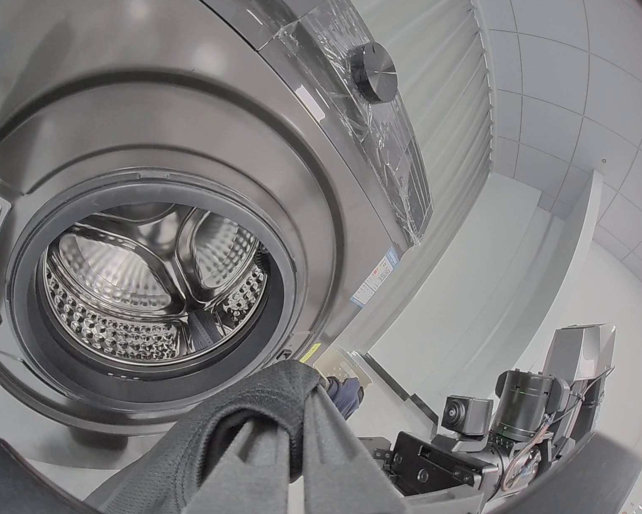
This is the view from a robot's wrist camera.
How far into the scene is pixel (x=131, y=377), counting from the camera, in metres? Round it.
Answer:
Approximately 0.22m
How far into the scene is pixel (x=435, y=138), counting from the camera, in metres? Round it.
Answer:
Approximately 1.22m
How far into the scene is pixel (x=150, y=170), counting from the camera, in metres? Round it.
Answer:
Approximately 0.12m
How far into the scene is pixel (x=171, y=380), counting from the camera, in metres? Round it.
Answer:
Approximately 0.26m
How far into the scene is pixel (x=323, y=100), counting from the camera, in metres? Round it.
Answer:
Approximately 0.16m
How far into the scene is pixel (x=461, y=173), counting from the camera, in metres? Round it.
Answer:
Approximately 1.66m
